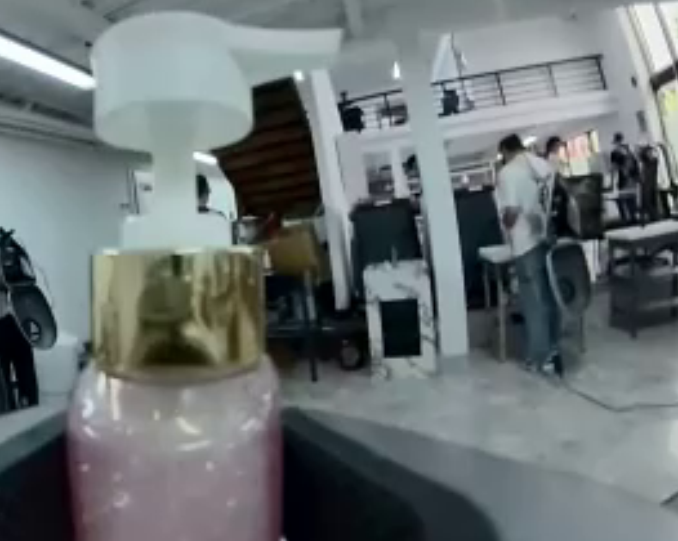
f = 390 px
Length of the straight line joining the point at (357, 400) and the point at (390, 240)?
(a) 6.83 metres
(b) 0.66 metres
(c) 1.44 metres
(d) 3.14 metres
c
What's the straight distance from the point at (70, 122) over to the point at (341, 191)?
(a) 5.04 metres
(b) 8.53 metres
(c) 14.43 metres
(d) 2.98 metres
d
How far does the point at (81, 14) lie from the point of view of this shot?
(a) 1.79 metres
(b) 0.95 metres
a
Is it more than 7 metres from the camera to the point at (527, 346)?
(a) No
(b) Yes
a
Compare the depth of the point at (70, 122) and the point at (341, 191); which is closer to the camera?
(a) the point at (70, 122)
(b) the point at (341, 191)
a
